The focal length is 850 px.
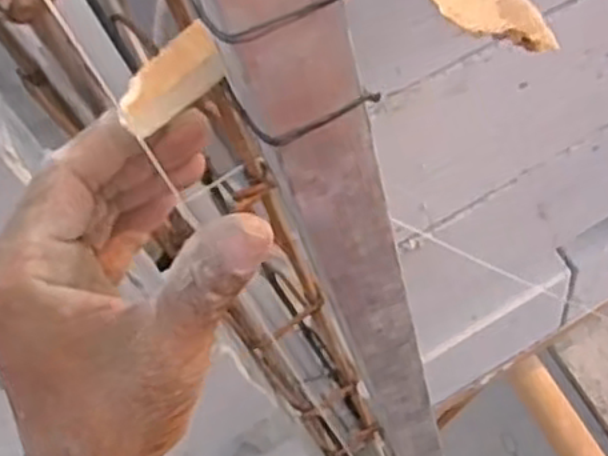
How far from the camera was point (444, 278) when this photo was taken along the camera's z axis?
3.437 feet

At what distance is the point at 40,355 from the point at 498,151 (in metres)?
0.506

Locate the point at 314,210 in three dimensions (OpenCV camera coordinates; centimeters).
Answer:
(0.5, -0.6, 32.5)

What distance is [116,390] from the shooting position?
0.972 ft

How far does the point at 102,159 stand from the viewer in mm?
321

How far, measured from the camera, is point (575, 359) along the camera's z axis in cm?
141.9

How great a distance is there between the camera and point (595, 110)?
29.90 inches

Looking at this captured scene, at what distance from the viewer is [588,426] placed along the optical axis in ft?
4.608

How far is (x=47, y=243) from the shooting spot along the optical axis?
0.304 m

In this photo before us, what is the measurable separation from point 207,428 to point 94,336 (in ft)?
2.315

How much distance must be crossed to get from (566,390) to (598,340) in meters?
0.103

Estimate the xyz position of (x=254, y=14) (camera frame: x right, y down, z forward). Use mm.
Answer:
(-11, -55, 233)

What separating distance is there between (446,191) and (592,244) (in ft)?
1.452

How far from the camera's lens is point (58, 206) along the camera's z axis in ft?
1.012

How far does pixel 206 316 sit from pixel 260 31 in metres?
0.097

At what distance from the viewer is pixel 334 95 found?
0.272m

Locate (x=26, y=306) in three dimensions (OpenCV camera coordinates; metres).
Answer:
(-0.089, 0.027, 0.297)
